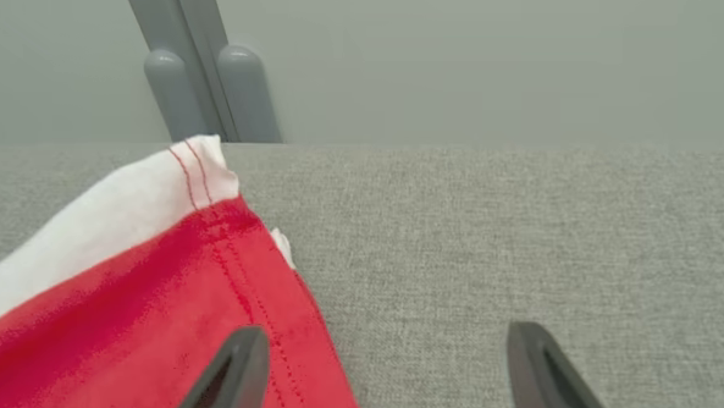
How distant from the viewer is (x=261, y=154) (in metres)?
0.245

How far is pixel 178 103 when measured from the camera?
581 mm

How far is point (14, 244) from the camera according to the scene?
0.209m

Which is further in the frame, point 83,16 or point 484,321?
point 83,16

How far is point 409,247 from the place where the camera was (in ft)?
0.636

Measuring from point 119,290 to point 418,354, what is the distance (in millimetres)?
84

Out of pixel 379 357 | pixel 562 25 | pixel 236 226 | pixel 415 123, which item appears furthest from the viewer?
pixel 415 123

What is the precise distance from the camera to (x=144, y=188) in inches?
6.69

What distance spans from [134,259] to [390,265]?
7.5 centimetres

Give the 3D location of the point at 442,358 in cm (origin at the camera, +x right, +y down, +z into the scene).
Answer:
(2.2, 4.2, 16.0)

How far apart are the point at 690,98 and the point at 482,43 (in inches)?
7.51

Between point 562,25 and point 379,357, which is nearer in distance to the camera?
point 379,357

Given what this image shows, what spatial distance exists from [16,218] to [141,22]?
1.184ft

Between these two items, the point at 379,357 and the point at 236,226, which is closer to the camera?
the point at 379,357

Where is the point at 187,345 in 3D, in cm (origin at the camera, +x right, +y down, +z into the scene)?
(-4.7, 3.8, 15.9)

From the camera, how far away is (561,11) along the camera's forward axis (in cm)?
49.8

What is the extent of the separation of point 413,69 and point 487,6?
3.17 inches

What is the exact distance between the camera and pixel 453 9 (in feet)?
1.656

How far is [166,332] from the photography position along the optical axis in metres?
0.162

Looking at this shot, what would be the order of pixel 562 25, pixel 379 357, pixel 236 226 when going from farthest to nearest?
pixel 562 25
pixel 236 226
pixel 379 357

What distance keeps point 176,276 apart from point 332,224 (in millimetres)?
56

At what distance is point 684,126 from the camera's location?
0.555m

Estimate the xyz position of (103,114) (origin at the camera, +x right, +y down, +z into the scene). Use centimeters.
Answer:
(-25.4, -8.7, 60.8)
